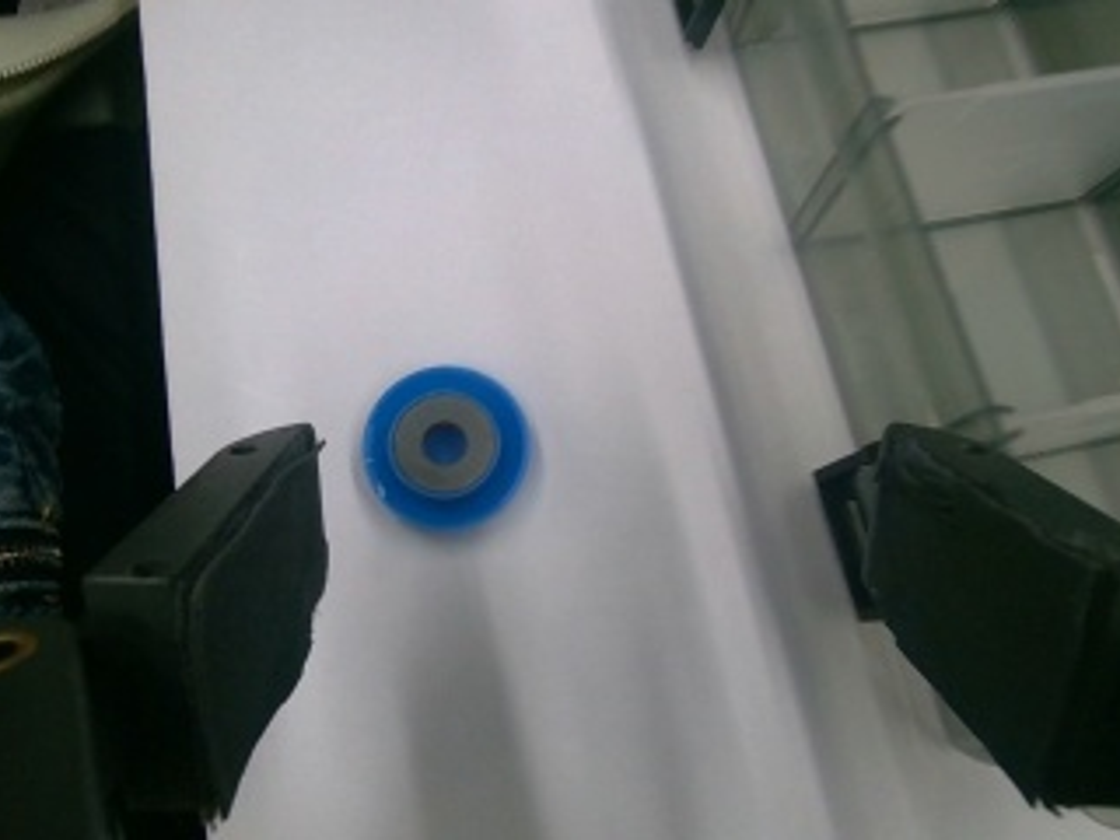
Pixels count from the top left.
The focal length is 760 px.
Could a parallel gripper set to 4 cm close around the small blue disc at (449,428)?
Yes.
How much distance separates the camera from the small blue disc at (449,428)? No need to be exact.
Close to 13 cm.
